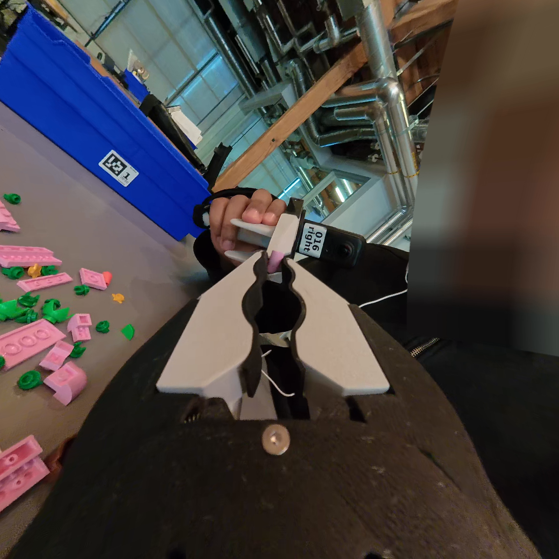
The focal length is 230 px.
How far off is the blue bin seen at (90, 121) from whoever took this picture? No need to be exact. around 30 centimeters
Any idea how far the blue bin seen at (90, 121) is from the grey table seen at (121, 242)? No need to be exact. around 18 centimeters
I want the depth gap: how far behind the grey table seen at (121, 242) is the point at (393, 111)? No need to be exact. around 196 centimeters
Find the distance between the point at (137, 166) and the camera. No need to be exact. around 34 centimeters
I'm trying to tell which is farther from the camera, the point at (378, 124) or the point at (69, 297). the point at (378, 124)
